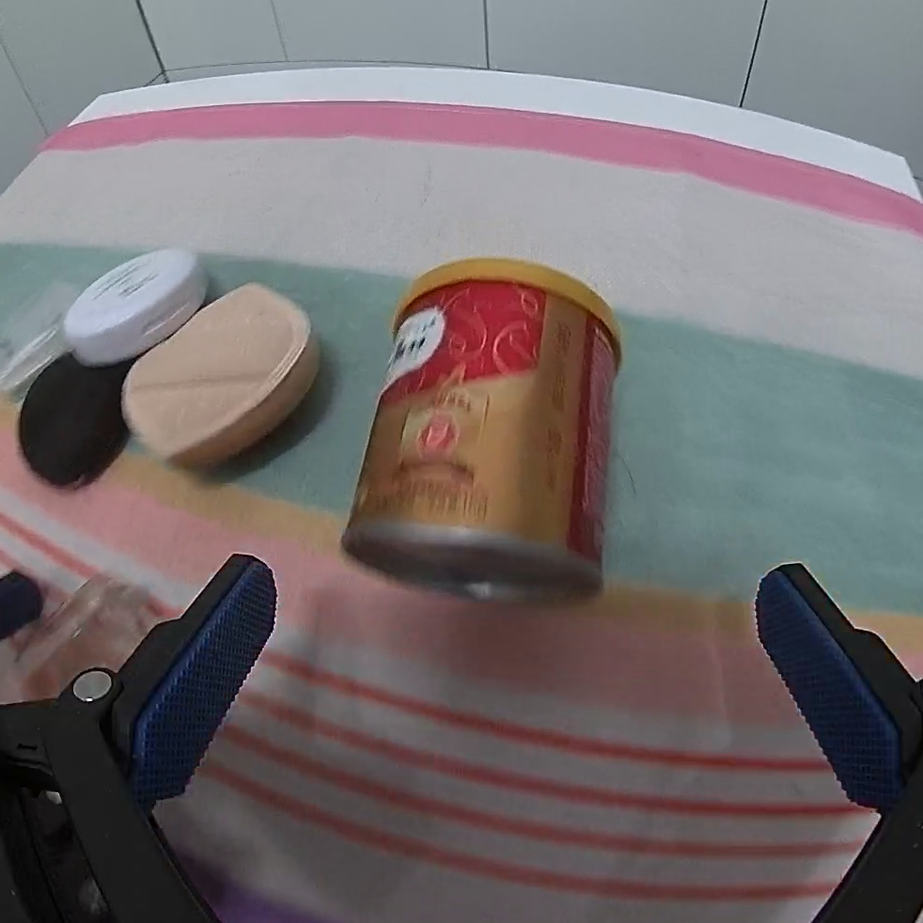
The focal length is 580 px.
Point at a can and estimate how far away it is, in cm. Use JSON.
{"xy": [486, 461], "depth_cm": 10.3}
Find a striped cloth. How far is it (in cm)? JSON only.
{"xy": [444, 813], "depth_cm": 11.0}
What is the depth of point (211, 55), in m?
1.053
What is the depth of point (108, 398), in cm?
15.8
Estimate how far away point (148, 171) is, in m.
0.240
